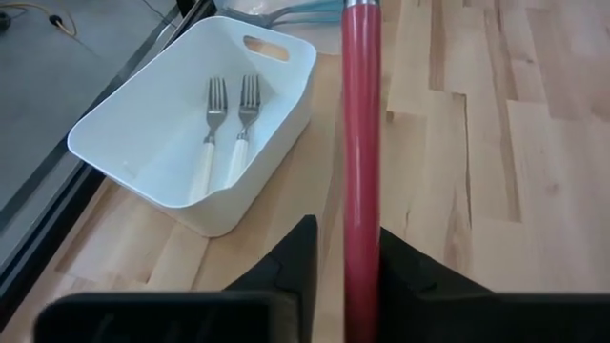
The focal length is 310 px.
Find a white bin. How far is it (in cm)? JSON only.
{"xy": [136, 138], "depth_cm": 29.9}
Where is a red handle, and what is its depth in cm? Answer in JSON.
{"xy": [360, 24], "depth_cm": 6.8}
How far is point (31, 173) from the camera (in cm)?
135.2
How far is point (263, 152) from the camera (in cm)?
26.2
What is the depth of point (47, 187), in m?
1.31
